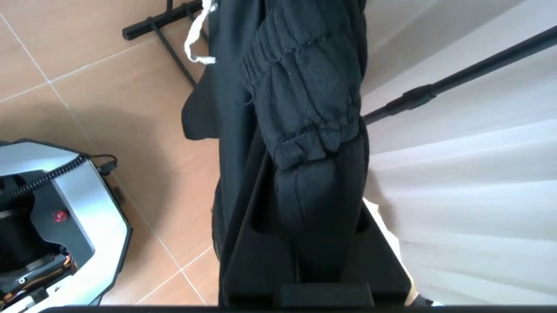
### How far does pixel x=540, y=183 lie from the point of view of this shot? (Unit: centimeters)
65.6 cm

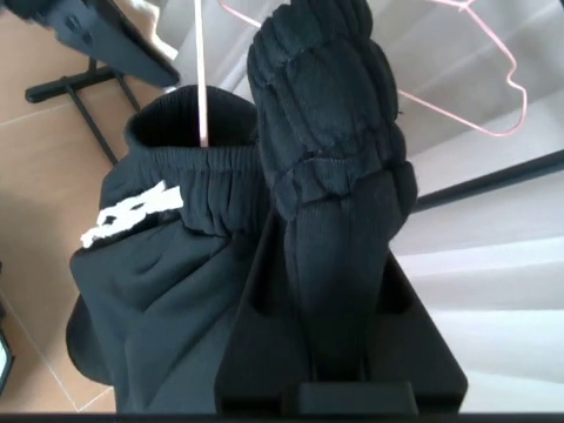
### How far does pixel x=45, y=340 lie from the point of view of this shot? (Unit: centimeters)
106.4 cm

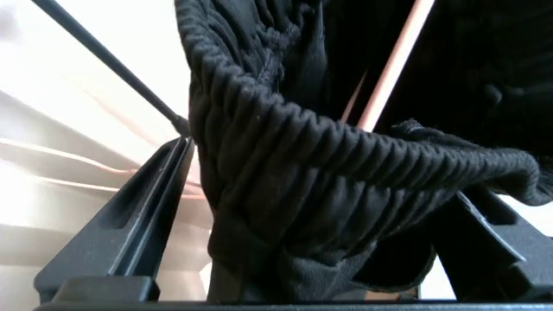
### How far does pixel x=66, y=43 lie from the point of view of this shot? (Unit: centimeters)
64.2 cm

